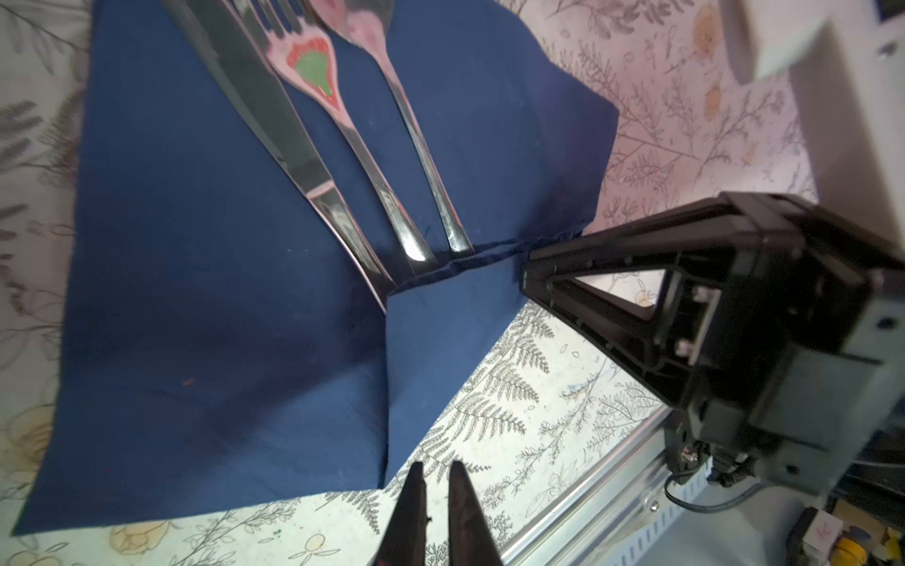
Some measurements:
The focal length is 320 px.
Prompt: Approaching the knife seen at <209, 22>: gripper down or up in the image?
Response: up

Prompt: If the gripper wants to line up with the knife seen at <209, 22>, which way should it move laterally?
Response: left

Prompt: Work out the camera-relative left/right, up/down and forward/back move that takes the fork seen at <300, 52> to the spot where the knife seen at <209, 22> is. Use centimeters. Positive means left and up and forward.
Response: +2.3, +0.1, -1.0

